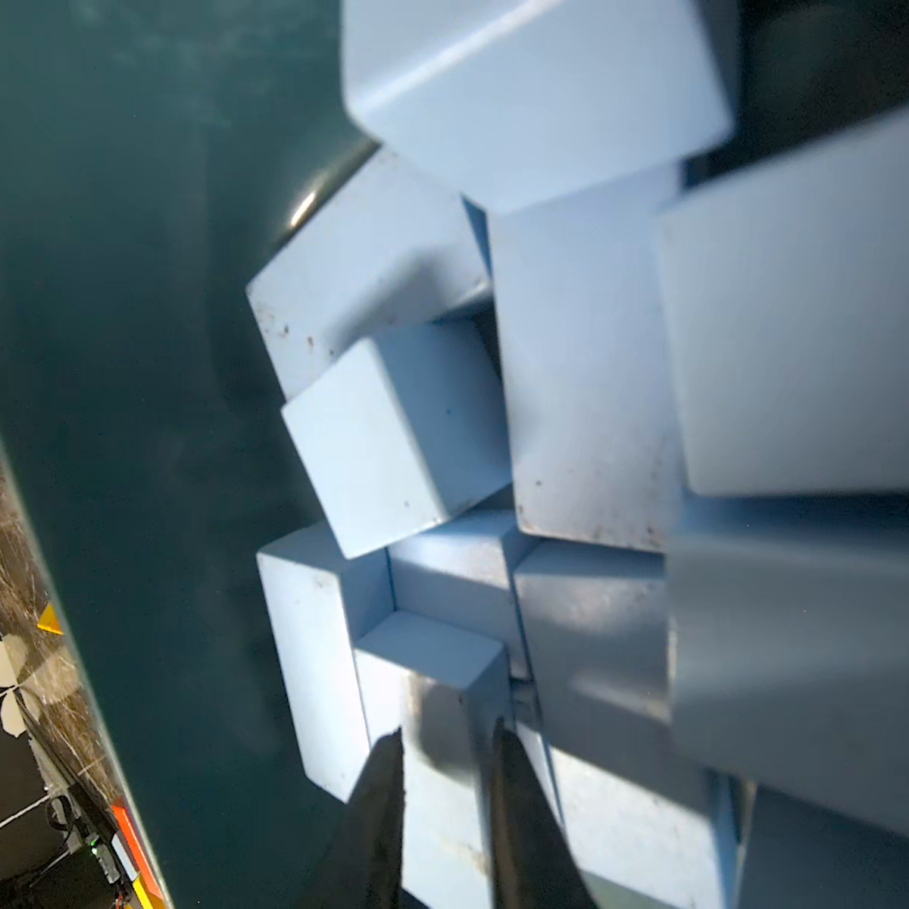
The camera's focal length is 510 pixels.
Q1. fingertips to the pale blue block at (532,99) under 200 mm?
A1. yep

